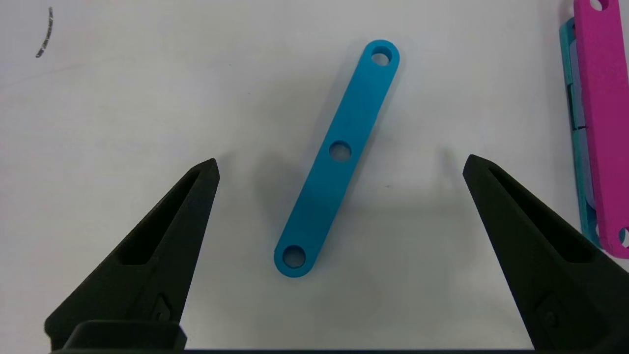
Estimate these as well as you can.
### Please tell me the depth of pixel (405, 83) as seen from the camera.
Pixel (405, 83) sits about 0.158 m away.

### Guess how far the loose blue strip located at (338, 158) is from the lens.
It's 0.147 m away.

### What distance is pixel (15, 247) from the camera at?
I'd estimate 0.141 m.

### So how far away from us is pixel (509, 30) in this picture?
Roughly 0.165 m.

